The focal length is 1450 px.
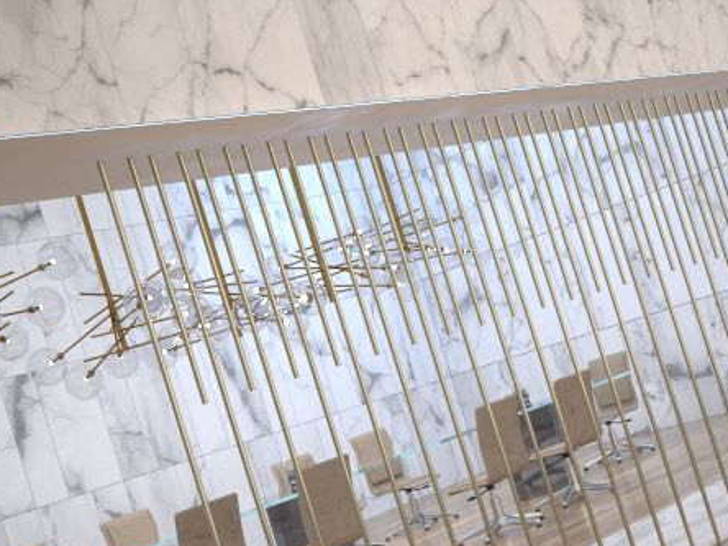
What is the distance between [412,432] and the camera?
17.2 meters

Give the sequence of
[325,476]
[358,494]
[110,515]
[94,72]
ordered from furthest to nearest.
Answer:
[358,494], [110,515], [325,476], [94,72]

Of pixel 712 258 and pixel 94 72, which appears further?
pixel 712 258

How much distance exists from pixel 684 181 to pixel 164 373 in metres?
10.7

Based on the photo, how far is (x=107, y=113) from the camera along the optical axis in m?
5.26

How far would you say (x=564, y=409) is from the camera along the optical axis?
11510 mm

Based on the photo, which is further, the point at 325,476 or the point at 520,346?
the point at 520,346

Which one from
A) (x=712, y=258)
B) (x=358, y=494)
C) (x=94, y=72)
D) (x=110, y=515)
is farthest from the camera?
(x=358, y=494)

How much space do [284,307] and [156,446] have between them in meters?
4.52

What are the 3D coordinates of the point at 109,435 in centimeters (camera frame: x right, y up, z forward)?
(-249, -160, 1439)

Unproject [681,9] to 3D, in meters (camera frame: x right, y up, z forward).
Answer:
(1.80, 1.49, 8.20)

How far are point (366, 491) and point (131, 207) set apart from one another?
4.14 metres

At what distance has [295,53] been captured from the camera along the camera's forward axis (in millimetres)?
5994

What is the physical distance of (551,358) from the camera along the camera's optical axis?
16.8 m

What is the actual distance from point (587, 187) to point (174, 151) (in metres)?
10.6

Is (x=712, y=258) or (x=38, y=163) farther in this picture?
(x=712, y=258)

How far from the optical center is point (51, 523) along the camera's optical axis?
13.7 metres

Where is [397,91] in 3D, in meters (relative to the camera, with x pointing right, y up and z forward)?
(0.15, 0.79, 6.36)

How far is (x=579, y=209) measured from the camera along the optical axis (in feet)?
53.1

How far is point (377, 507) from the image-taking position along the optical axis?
16503mm

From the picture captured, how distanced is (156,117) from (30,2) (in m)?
0.59

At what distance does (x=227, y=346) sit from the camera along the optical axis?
1568 centimetres

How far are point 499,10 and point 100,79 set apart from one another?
242cm
